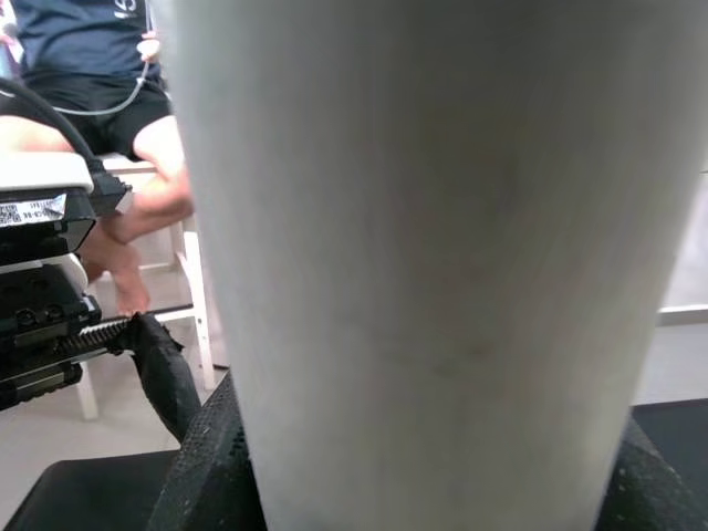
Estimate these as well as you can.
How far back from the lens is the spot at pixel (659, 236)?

I'd say 2 inches.

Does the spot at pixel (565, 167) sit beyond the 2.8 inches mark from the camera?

no

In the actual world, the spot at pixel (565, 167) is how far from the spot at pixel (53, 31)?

They're about 48 inches apart.

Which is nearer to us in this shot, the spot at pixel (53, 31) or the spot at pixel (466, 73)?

The spot at pixel (466, 73) is nearer the lens.

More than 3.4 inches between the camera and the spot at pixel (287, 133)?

no

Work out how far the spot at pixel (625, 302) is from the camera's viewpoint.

2 inches or so.

